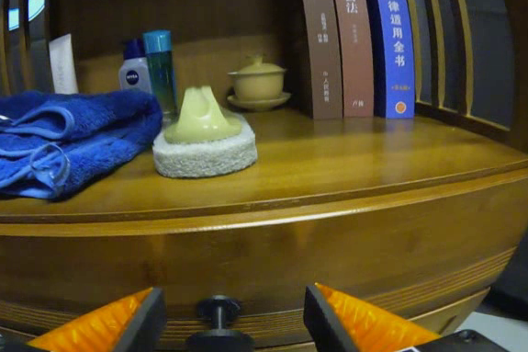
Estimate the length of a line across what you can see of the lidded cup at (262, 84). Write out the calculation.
Actual span: about 6.7 cm
Edges: (231, 84), (283, 84)
Span in the image = 283 - 231 = 52 px
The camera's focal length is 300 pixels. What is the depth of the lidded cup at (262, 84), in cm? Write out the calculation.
Depth = focal length * actual span / span in the image = 300 * 6.7 / 52 = 38.7 cm
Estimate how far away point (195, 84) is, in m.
0.455
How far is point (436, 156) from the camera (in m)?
0.182
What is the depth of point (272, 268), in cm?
14.0
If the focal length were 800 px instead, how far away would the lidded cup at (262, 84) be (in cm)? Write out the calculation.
Depth = focal length * actual span / span in the image = 800 * 6.7 / 52 = 103.1 cm
